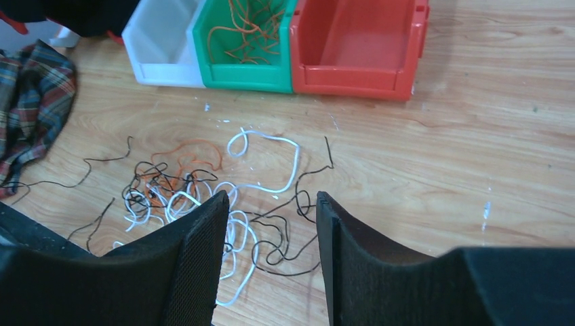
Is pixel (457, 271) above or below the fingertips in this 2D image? below
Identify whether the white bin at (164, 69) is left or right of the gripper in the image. left
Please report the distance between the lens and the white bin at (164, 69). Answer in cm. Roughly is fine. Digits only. 38
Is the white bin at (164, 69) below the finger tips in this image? no
